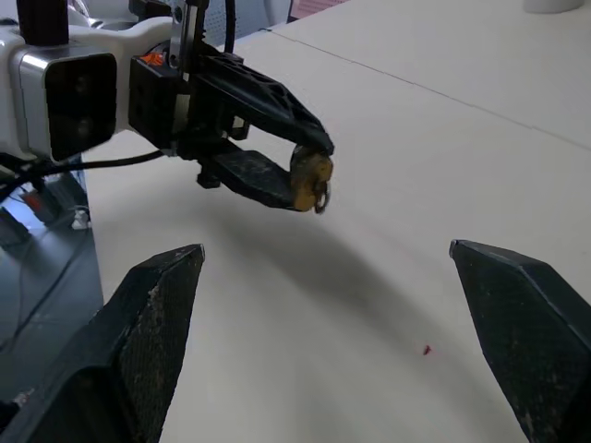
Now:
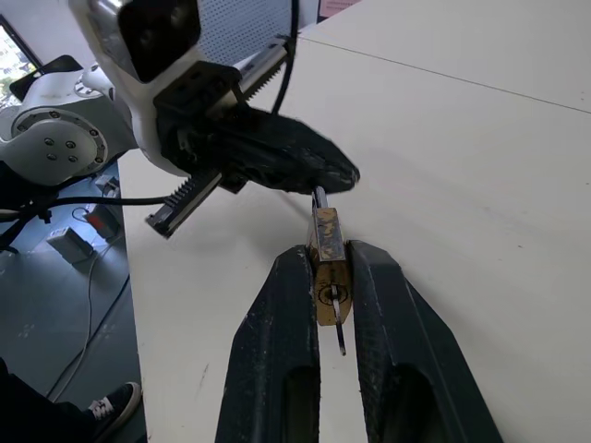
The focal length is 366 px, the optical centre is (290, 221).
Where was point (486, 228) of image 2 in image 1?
[435, 214]
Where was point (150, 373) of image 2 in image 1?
hidden
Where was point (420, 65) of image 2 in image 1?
[383, 69]
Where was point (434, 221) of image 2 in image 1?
[390, 206]
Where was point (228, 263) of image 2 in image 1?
[191, 236]
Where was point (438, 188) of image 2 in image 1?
[394, 178]
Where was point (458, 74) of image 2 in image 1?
[416, 81]
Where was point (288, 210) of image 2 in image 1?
hidden
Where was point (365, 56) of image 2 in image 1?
[331, 56]
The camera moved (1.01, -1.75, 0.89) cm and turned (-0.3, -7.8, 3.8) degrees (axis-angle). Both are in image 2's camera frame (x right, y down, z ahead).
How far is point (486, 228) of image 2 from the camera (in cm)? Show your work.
Same point in image 1: (435, 214)
Lens distortion: small
Corrected for the turn = (435, 214) rotated by (0.3, 7.8, -3.8) degrees = (495, 200)
Parallax in y = 200 - 228 = -28 px
Pixels from centre = 200 - 221 = -21 px
Depth = (focal length · move down - pixels from centre · move ahead) / parallax = (366 · (-1.75) - (-21) · 0.89) / (-28) = (-640.5 - (-18.69)) / (-28) = -621.81 / (-28) = 22.2 cm
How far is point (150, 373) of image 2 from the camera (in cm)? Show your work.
Same point in image 1: hidden, so can't triangulate
Depth ≈ 22.2 cm
